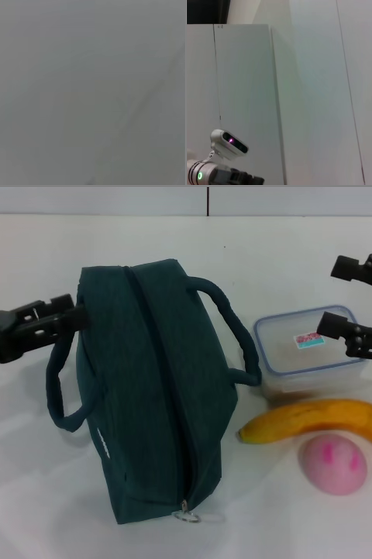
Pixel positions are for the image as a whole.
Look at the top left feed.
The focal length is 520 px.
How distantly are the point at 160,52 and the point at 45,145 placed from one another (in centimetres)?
21.1

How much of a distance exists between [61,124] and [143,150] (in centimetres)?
22.8

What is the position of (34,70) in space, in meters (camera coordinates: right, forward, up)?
(-0.062, 0.558, 0.024)

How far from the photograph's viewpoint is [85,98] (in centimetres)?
64.9

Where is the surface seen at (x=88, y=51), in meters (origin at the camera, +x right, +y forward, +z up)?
(-0.005, 0.609, 0.047)

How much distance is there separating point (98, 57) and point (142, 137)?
217 mm

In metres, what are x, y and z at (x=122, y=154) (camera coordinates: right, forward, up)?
(0.045, 0.783, -0.093)

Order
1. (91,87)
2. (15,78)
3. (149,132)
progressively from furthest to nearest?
1. (149,132)
2. (91,87)
3. (15,78)

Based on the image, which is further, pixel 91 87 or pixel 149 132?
pixel 149 132

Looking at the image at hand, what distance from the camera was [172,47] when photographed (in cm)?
74.1

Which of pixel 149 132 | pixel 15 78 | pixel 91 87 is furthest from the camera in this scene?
pixel 149 132

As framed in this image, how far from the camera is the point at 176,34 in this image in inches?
28.78

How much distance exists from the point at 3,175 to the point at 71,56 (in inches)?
6.31

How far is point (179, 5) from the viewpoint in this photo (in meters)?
0.70

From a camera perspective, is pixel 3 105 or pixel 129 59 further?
pixel 129 59

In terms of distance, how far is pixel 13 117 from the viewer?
570mm

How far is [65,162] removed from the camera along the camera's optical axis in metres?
0.68

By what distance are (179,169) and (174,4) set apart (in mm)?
381

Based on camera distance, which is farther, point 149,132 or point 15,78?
point 149,132

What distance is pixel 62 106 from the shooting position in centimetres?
62.3

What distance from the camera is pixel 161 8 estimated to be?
67.4cm

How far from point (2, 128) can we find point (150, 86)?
0.26 m

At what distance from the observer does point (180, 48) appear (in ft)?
2.48
